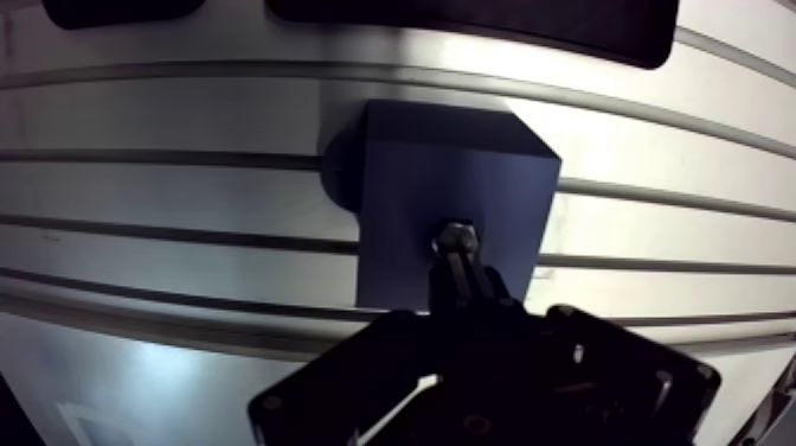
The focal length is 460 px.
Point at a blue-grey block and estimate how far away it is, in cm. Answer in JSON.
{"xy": [460, 165], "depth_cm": 16.1}
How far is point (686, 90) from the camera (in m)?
0.209
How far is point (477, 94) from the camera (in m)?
0.216
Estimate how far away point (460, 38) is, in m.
0.202
